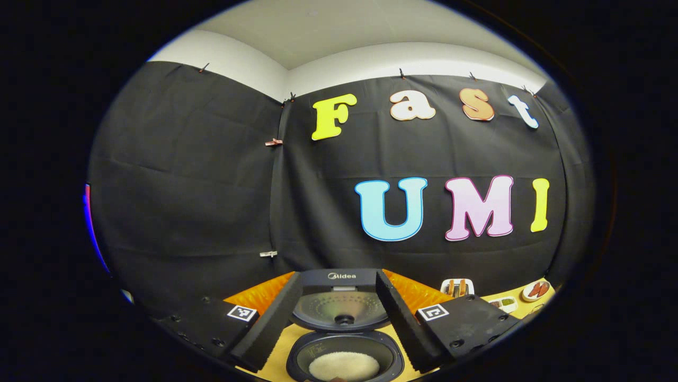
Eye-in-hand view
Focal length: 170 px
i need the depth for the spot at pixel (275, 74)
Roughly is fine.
about 109 centimetres
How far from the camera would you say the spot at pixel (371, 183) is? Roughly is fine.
about 79 centimetres
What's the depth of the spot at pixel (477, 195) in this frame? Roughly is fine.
about 55 centimetres
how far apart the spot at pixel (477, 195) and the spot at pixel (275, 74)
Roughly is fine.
about 180 centimetres
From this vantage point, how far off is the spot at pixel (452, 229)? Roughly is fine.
about 59 centimetres
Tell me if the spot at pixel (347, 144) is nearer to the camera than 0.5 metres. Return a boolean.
false
